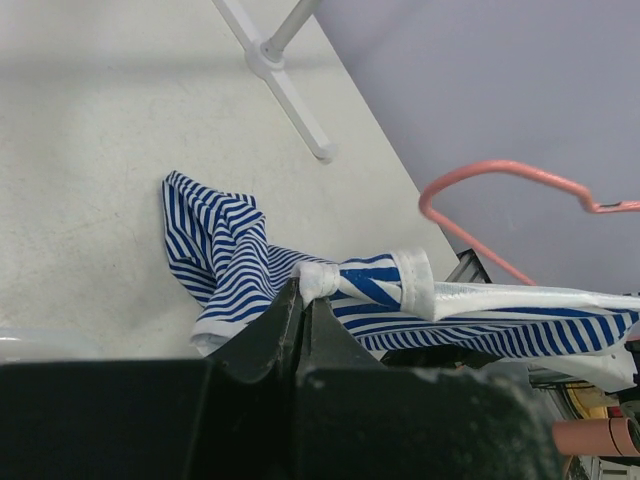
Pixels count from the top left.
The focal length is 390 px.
### Which is nearest the camera out of the point at (x=381, y=104) and the point at (x=105, y=172)?
The point at (x=105, y=172).

### Please report the distance between the lens and the point at (x=619, y=260). (in cm)
69.2 centimetres.

### please estimate depth for the point at (x=358, y=84)
(in cm)
84.4 centimetres.

### Estimate the real-world distance between the point at (x=372, y=463) and the point at (x=228, y=228). (in cm)
37.8 centimetres.

### Which is further off, the point at (x=372, y=463) or the point at (x=20, y=120)?
The point at (x=20, y=120).

### Camera distance of the point at (x=228, y=228)? (in cm)
39.5 centimetres.

### how far apart the point at (x=105, y=172) and the point at (x=20, y=120)
(in cm)
8.3 centimetres.

